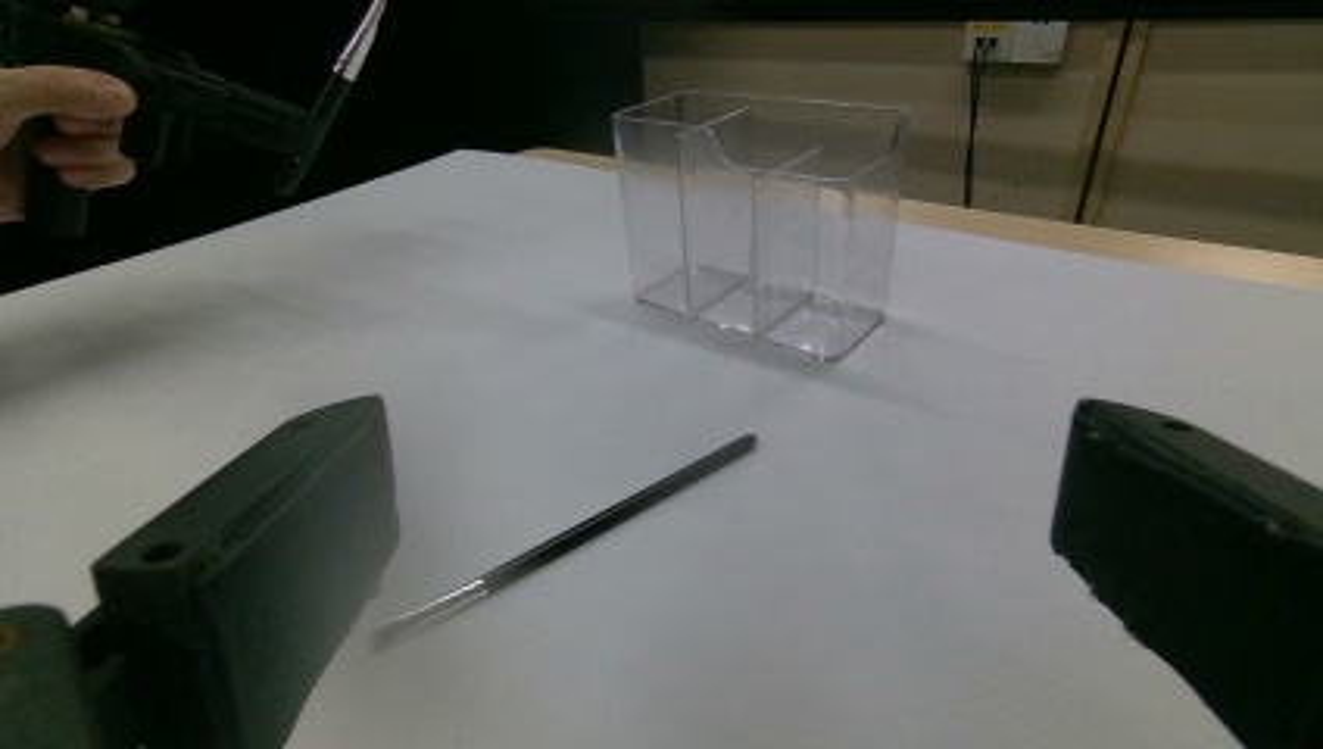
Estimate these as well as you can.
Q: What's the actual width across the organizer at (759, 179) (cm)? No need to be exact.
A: About 13 cm.
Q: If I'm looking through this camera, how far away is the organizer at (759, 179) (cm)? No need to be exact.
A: Approximately 29 cm.
